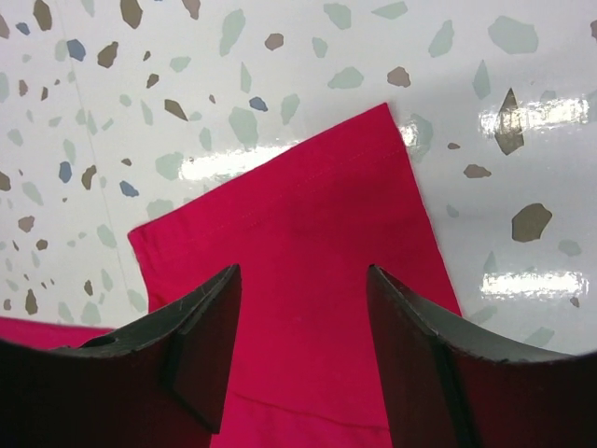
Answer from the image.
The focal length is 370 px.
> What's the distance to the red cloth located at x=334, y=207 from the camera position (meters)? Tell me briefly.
Roughly 0.194 m.
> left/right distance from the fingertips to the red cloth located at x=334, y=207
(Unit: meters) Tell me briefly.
Best guess: 0.016 m right.
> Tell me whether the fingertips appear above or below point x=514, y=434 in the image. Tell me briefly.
The fingertips appear above point x=514, y=434 in the image.
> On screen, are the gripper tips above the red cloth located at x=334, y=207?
No.
